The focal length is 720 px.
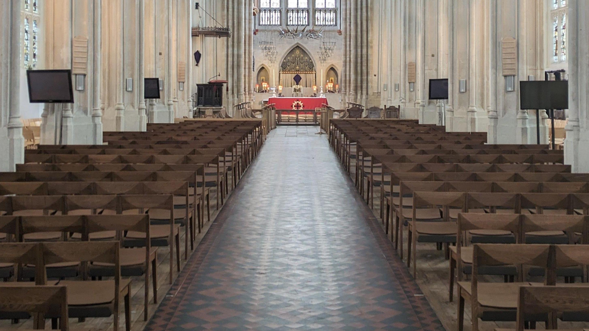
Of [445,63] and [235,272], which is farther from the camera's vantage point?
[445,63]

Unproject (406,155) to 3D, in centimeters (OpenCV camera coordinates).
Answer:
(183, -17, 1187)

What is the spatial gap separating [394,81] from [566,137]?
26903 millimetres

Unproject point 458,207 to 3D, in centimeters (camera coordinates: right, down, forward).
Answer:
(170, 44, 750)

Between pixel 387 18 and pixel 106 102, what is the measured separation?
79.3 ft

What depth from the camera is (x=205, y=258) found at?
8.48 m

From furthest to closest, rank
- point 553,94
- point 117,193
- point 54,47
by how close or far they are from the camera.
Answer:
1. point 54,47
2. point 553,94
3. point 117,193

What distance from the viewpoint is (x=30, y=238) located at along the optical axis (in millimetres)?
7080

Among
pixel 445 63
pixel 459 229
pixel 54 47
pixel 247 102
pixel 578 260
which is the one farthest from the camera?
pixel 247 102

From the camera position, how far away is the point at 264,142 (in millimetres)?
29956

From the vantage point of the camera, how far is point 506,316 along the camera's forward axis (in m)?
4.81

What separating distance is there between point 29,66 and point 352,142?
1644cm

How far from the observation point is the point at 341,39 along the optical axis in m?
54.9

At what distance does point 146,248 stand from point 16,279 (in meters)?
1.05

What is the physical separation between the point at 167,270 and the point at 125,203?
1.16 metres

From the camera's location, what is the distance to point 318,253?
876 cm

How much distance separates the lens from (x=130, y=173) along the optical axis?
9.07 m

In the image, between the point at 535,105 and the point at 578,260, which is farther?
the point at 535,105

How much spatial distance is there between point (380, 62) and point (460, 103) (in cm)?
2468

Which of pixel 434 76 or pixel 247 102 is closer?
pixel 434 76

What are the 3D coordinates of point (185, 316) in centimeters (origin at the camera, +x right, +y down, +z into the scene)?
(-93, 129, 617)

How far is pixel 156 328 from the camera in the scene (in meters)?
5.86

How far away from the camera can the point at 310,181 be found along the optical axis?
16.4 metres
